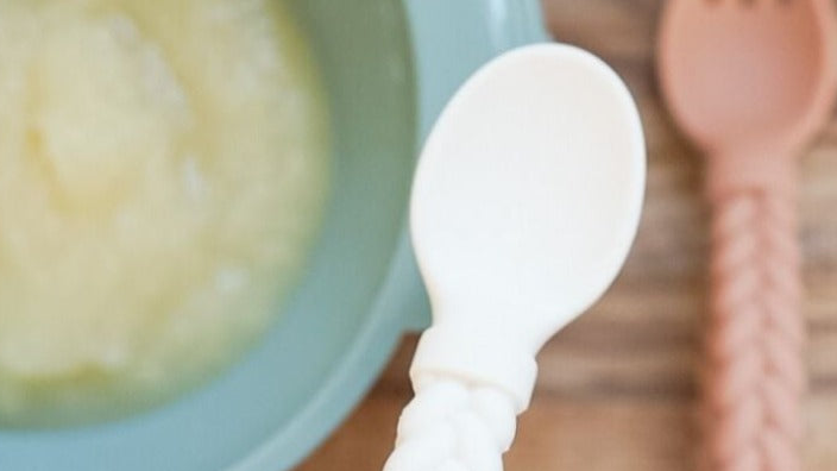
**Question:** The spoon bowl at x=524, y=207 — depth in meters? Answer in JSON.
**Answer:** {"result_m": 0.305}

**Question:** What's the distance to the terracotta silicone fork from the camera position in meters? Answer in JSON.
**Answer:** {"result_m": 0.381}

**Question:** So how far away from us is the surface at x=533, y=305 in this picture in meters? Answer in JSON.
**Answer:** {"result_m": 0.297}

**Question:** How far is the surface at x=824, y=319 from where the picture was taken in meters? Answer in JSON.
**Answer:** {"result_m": 0.399}

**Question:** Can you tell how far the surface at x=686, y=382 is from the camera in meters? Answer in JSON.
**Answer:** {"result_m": 0.398}

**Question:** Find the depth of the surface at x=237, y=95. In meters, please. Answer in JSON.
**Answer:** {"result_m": 0.381}

